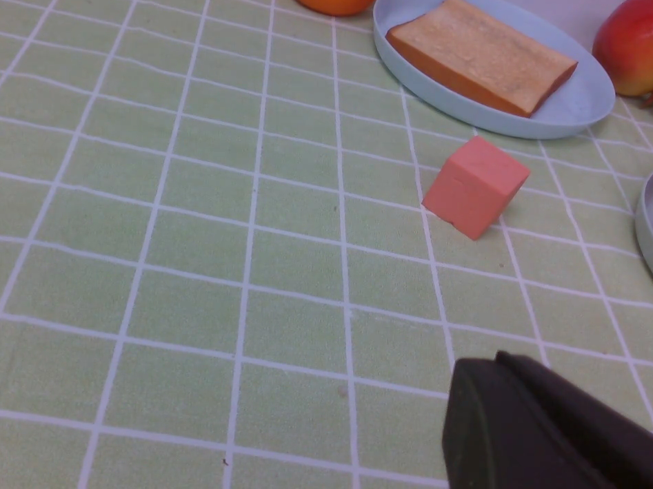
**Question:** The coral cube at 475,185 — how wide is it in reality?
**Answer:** about 38 millimeters

